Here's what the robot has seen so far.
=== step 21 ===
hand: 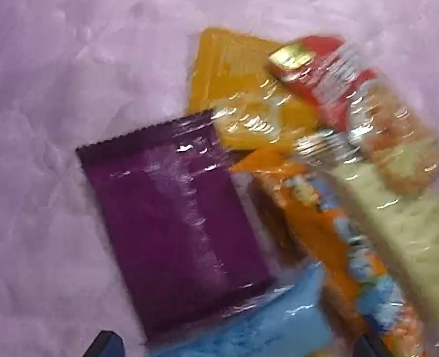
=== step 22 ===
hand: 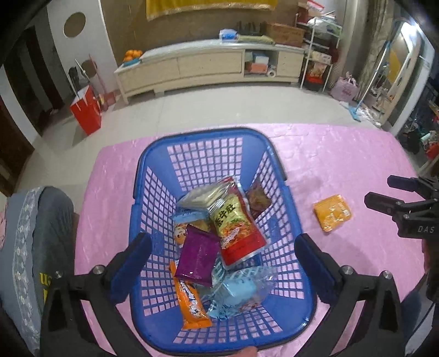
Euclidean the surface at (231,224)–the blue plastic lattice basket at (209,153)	109 millimeters
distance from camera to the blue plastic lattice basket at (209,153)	247 millimeters
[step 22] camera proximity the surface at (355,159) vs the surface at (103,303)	The surface at (103,303)
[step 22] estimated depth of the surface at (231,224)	231 millimeters
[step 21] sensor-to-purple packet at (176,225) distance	112 millimeters
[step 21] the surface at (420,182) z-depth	128 millimeters
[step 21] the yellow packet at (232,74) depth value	140 millimeters
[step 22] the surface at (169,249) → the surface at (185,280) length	55 millimeters
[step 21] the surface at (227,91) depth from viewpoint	137 millimeters
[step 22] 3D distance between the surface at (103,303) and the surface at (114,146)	466 millimeters
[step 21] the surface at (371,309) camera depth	100 millimeters
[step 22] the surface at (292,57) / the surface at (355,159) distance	1344 millimeters
